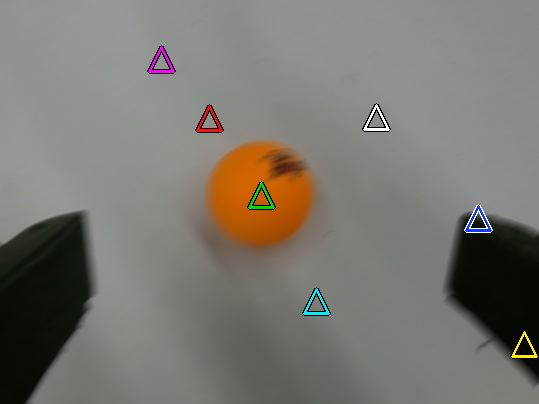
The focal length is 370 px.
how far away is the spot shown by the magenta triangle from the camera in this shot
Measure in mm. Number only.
171

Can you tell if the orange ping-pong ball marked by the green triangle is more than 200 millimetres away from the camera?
No

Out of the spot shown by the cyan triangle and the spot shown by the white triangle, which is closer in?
spot shown by the cyan triangle

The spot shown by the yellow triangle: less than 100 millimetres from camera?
Yes

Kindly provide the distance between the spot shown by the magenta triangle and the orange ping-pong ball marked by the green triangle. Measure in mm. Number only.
93

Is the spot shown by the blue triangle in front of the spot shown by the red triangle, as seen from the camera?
Yes

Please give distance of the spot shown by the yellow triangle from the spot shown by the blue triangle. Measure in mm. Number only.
26

